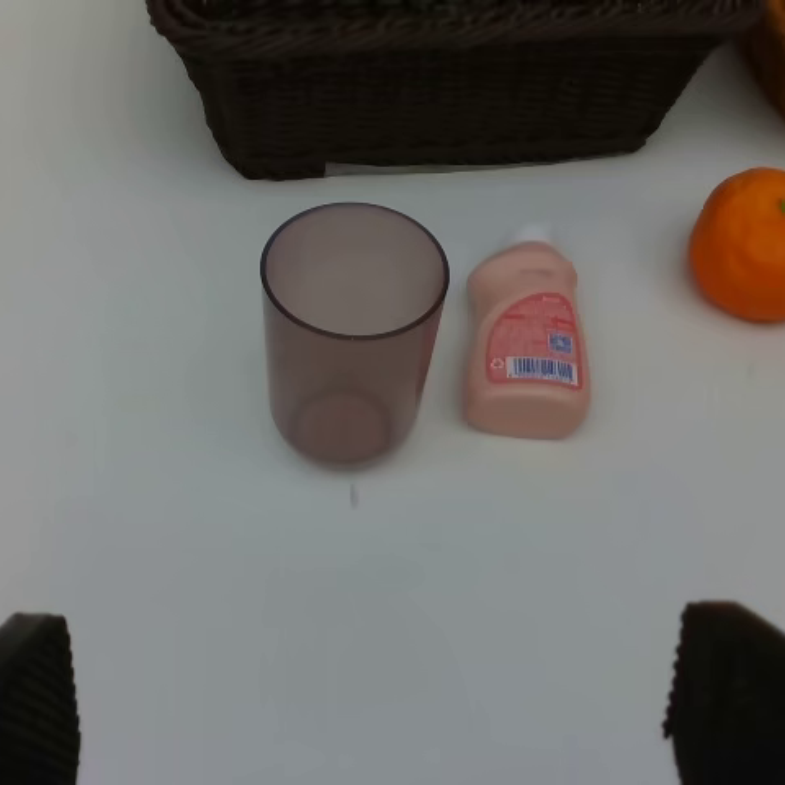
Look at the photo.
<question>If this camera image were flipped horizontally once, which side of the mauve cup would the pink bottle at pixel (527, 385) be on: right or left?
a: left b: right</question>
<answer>a</answer>
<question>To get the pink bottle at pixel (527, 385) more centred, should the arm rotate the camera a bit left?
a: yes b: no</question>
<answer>b</answer>
